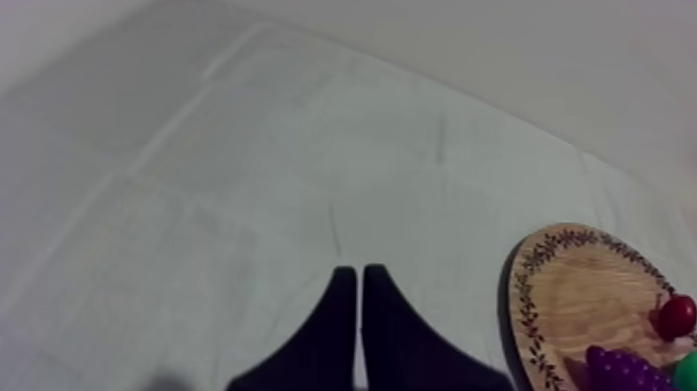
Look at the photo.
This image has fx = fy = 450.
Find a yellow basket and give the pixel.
The camera can't see the yellow basket from here.

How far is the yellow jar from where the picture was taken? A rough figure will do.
I'd need a view that shows the yellow jar, and this one doesn't.

Give a pixel on the board, and its distance along the optical axis in millimeters.
column 564, row 293, 391 millimetres

